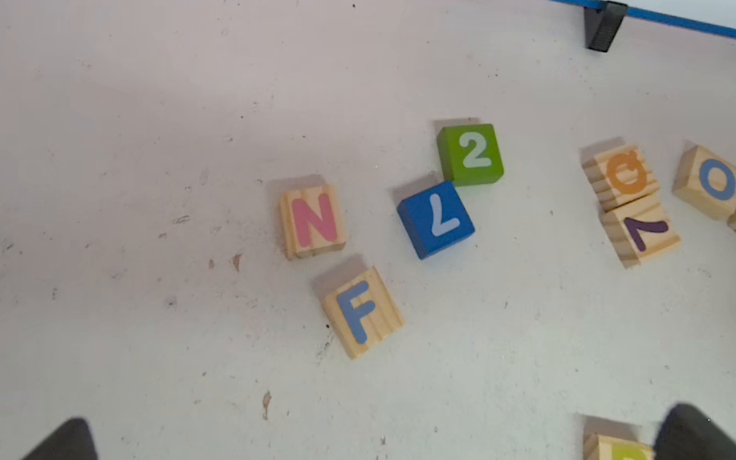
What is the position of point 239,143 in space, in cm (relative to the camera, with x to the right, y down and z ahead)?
(-7.0, -4.5, 28.7)

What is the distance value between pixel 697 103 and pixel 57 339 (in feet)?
1.27

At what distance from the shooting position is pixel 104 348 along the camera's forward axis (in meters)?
0.25

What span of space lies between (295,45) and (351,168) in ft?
0.26

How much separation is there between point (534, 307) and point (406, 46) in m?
0.16

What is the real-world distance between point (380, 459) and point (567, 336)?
0.365 ft

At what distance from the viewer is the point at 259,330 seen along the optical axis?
10.45 inches

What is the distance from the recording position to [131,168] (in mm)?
273

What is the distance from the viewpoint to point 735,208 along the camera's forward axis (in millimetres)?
316

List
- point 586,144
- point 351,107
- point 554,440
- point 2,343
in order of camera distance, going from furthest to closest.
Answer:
point 586,144 > point 351,107 > point 554,440 > point 2,343

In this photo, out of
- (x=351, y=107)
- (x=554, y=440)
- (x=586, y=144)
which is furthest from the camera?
(x=586, y=144)

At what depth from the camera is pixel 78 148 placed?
10.67 inches

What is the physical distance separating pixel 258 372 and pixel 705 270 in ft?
0.82

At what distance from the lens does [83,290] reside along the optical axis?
25.6 centimetres

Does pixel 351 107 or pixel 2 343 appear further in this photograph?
pixel 351 107

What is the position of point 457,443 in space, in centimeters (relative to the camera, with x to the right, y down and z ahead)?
(4.1, 9.0, 27.0)

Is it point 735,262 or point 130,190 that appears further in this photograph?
point 735,262

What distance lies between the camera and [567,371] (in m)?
0.29

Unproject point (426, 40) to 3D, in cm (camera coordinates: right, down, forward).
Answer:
(3.6, -11.2, 32.4)

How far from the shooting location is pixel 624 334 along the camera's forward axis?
0.974ft

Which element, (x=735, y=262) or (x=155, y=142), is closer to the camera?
(x=155, y=142)

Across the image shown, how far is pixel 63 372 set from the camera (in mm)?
247

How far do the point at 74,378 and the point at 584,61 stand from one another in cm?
32.9
